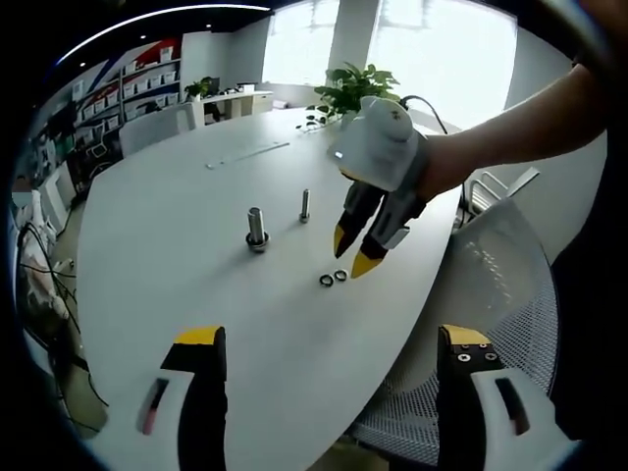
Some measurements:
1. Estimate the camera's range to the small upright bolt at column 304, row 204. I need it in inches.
13.6 inches
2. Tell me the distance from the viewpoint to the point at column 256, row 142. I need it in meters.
0.653 meters
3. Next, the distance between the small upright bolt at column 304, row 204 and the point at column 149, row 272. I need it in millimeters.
289 millimeters
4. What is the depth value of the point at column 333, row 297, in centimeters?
26.6 centimeters
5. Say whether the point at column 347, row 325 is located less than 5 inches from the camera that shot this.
no
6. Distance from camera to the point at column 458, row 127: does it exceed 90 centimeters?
yes
